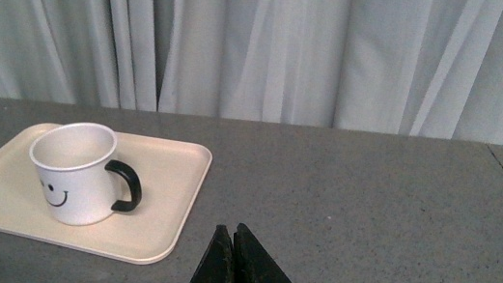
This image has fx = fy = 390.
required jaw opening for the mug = 8.4 cm
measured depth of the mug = 46.6 cm
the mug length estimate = 11.8 cm
